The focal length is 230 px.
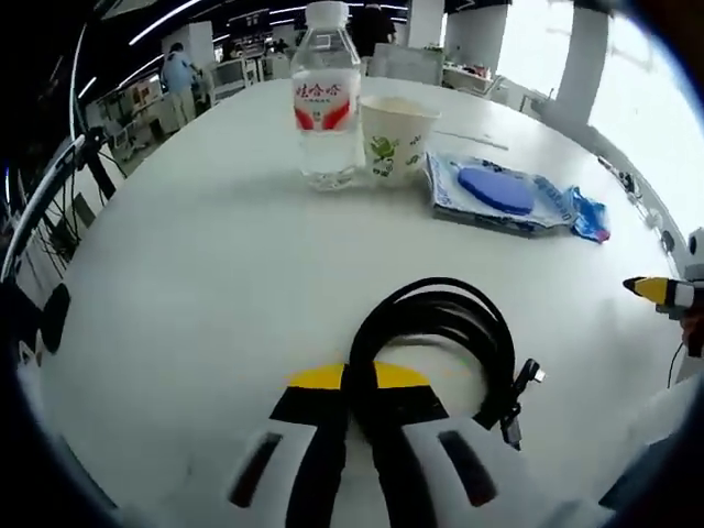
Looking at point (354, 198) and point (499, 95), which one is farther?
point (499, 95)

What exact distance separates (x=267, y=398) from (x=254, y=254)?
107 millimetres

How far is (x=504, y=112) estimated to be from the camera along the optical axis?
587mm

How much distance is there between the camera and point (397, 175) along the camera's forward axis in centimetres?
20.4

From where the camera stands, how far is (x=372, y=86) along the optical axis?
1.823ft

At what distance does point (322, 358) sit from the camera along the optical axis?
0.13m

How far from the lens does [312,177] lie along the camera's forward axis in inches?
8.21

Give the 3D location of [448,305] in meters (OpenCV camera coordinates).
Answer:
(0.058, 0.028, 0.144)

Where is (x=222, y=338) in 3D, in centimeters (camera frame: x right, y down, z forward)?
(-9.0, 5.0, 12.7)

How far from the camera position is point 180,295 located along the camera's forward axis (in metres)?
0.14

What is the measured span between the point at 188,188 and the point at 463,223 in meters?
0.32

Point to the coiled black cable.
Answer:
(435, 341)

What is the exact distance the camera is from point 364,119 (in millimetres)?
173

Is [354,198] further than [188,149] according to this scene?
No

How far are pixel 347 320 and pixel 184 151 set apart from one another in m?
0.42

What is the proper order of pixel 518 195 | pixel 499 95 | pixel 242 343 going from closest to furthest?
pixel 242 343
pixel 518 195
pixel 499 95

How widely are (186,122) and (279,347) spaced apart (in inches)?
148.19

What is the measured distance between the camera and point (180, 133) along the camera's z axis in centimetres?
36.7
